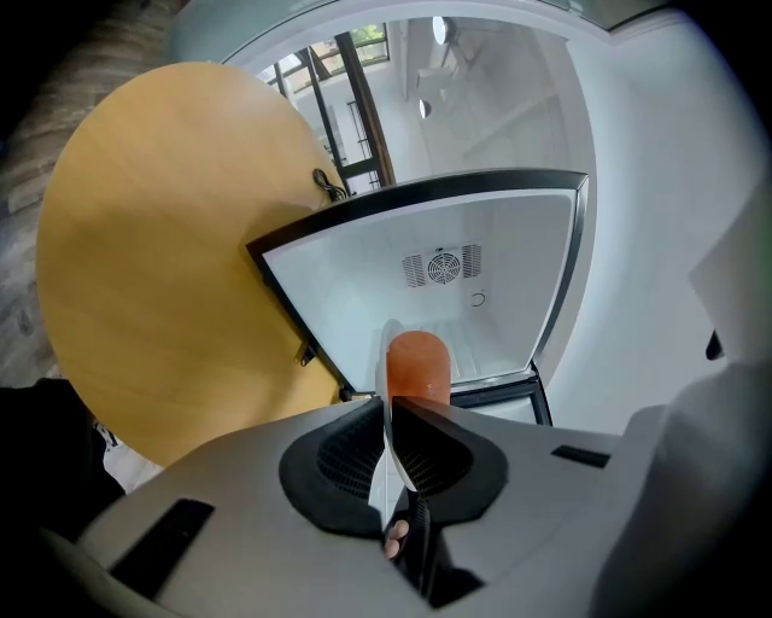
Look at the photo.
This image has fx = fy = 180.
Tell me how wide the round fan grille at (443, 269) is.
Close to 8.2 centimetres.
